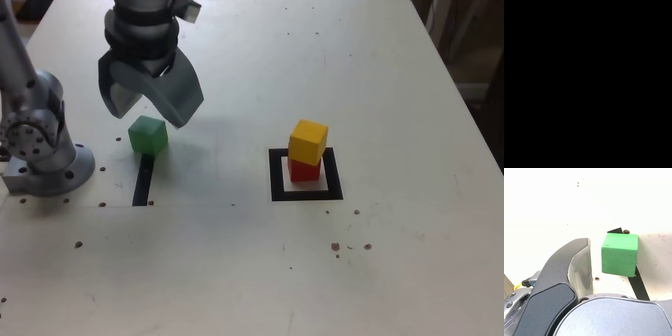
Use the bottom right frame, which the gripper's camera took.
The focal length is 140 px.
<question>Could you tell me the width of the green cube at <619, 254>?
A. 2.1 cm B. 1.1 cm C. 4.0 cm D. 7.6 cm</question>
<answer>C</answer>
